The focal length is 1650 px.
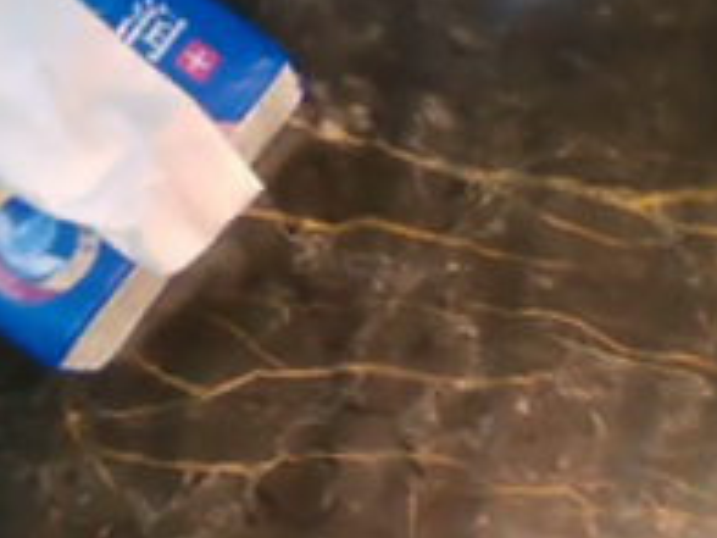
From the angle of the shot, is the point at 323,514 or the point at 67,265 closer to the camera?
the point at 67,265

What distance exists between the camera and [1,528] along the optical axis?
16.64 inches

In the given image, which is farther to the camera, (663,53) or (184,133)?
(663,53)

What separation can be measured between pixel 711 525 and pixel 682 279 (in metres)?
0.06

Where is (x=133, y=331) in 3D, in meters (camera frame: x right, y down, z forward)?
(-0.058, 0.016, 0.425)

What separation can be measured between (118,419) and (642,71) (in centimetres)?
16.1

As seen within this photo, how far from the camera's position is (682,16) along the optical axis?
0.43 metres

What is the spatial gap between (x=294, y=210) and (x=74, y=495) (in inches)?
3.62

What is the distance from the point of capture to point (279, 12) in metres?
0.43

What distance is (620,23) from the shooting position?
1.400 feet

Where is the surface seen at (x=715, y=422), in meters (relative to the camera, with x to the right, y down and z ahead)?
(0.091, 0.039, 0.418)

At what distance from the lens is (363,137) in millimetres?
427

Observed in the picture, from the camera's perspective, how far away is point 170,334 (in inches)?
16.72

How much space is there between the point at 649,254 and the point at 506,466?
6.6cm

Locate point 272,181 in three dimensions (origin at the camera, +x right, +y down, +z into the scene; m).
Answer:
(-0.022, -0.023, 0.427)

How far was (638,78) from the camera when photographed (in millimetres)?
425

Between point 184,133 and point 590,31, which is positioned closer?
point 184,133

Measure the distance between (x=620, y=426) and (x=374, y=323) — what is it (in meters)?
0.07

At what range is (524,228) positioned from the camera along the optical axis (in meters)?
0.42

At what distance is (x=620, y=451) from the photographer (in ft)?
1.37

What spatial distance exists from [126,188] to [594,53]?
5.13 inches
